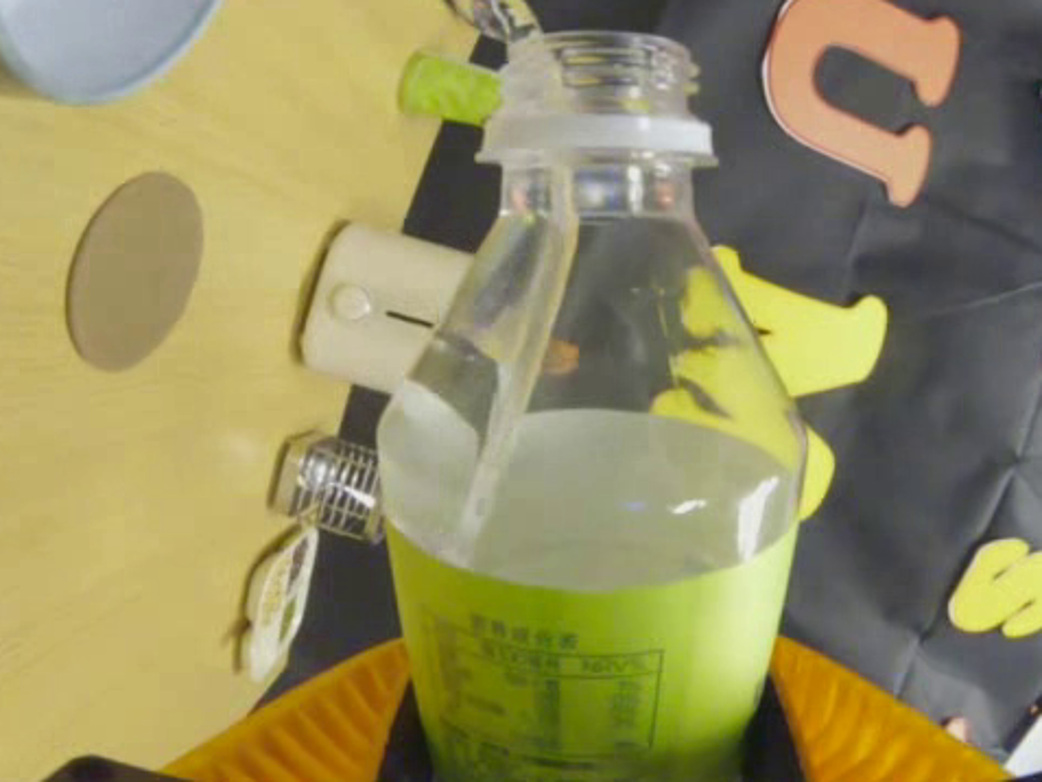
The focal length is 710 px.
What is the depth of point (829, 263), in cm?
83.8
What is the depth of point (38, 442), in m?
0.240
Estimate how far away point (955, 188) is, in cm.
85.3
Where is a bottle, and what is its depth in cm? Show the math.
Pixel: (593, 424)
Endpoints: (381, 486), (798, 486)
Size in the image = 798 − 381 = 417 px
Physical size ≈ 6.0 cm
Depth = focal length × physical size / size in the image = 710 × 6.0 / 417 = 10.2 cm
